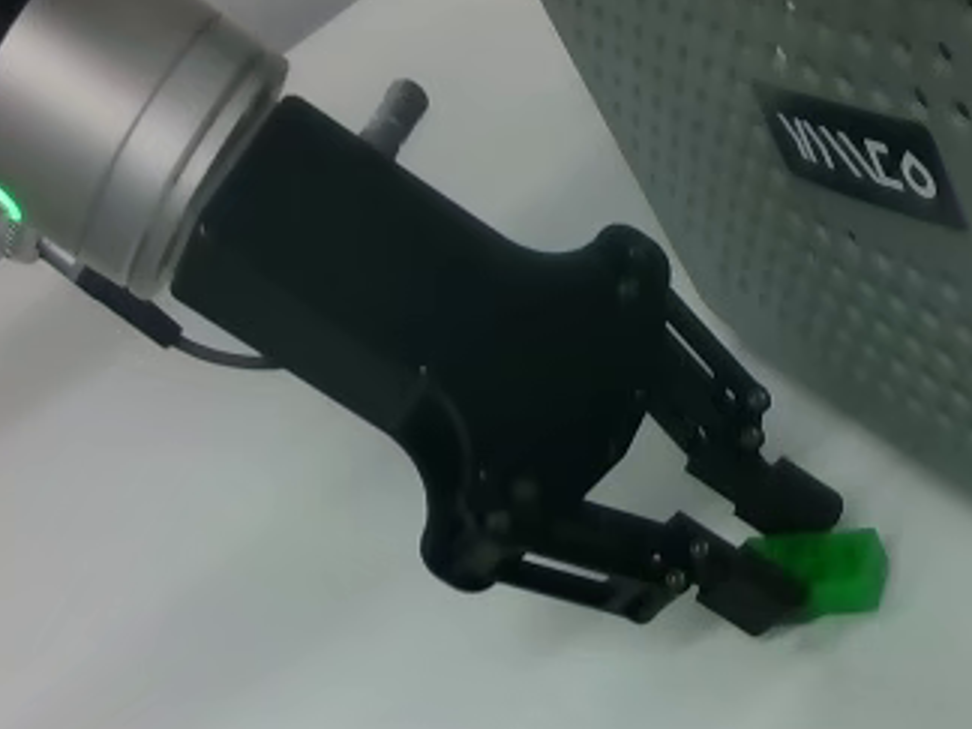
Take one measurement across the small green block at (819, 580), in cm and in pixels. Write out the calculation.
Real span ≈ 1.8 cm
Edges: (816, 536), (822, 617)
Apparent span = √((822 - 816)² + (617 - 536)²) = 81 px
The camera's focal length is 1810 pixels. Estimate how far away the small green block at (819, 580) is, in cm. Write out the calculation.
Distance from the camera = focal length · real span / apparent span = 1810 · 1.8 / 81 = 40.2 cm
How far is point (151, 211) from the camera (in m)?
0.315
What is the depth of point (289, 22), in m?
0.801
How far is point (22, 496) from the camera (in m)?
0.591
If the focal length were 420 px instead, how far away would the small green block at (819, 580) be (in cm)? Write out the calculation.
Distance from the camera = focal length · real span / apparent span = 420 · 1.8 / 81 = 9.3 cm
